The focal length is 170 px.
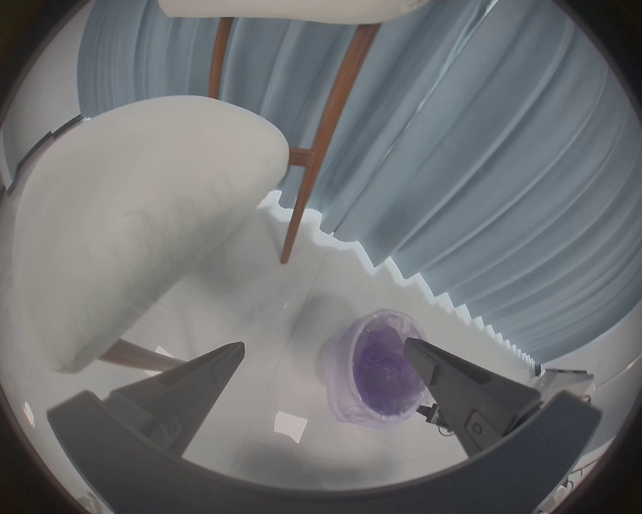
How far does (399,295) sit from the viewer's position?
72.7cm

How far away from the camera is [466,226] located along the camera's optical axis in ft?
1.58

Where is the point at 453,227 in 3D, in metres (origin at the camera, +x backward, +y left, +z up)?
(-0.524, -0.479, 0.108)

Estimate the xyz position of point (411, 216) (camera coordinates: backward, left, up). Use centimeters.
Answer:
(-52.9, -30.0, 13.5)

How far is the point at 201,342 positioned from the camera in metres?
0.38

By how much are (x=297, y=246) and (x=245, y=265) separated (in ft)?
0.68

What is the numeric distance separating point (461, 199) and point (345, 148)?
0.43 metres

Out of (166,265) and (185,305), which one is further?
(185,305)

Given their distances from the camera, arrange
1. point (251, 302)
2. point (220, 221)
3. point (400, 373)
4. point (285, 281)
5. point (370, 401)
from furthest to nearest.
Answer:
point (285, 281), point (251, 302), point (400, 373), point (370, 401), point (220, 221)

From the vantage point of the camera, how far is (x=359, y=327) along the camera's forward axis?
315 mm

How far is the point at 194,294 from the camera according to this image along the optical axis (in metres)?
0.43

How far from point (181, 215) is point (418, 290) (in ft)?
3.06

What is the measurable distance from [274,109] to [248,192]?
47.9 centimetres

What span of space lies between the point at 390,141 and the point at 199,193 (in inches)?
18.30

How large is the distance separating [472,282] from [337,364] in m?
0.83

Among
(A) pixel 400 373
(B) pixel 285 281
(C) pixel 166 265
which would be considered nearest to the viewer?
(C) pixel 166 265

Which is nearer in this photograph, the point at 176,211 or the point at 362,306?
the point at 176,211

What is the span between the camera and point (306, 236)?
707 millimetres

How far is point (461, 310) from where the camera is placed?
2.778 feet

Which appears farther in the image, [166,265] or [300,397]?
[300,397]

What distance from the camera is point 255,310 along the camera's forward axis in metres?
0.48

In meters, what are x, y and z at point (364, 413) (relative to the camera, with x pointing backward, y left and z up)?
(-0.236, -0.078, -0.275)

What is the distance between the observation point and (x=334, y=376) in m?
0.28
